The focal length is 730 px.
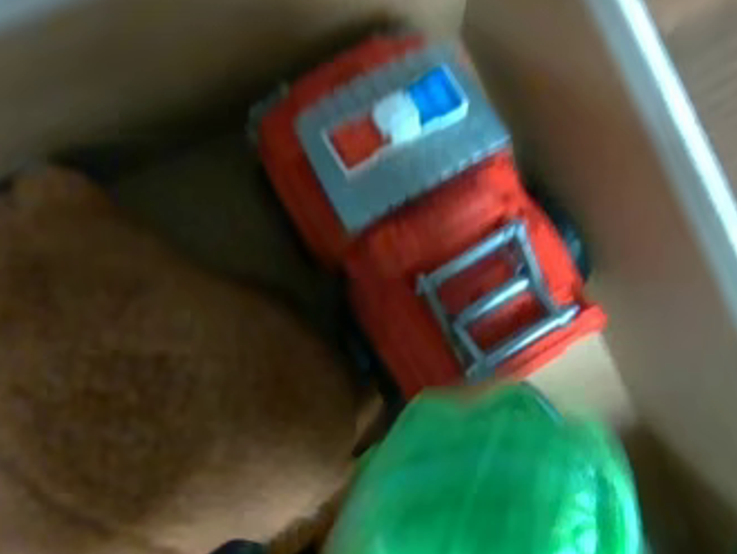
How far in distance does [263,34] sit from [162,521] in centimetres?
10.5

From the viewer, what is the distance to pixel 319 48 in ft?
0.622

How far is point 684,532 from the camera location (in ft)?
0.682

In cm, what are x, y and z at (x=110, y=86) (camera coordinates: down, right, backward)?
(-4.0, -5.3, -16.7)

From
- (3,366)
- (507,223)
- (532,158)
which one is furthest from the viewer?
(532,158)

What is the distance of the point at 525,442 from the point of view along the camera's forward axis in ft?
0.384

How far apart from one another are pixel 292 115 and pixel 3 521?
0.095m

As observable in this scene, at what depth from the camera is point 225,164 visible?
0.221m

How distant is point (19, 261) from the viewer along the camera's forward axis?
14.7 cm

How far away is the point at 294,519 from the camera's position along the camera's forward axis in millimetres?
149

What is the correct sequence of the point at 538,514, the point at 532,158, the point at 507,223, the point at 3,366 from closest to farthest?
1. the point at 538,514
2. the point at 3,366
3. the point at 507,223
4. the point at 532,158

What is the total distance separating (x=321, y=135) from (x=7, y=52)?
0.056 metres

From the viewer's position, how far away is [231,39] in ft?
0.550

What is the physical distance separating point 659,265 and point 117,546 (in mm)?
118

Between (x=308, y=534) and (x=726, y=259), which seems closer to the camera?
(x=726, y=259)

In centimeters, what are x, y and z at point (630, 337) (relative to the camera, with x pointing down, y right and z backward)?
(1.6, 7.1, -18.7)

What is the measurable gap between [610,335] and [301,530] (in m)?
0.105

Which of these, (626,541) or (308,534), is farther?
(308,534)

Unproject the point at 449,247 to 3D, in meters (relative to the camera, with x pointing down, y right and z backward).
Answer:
(-0.006, 0.018, -0.154)

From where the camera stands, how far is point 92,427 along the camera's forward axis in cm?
13.2

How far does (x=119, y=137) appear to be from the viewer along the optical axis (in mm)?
195

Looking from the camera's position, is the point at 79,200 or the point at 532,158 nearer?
the point at 79,200

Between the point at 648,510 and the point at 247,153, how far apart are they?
0.160 meters
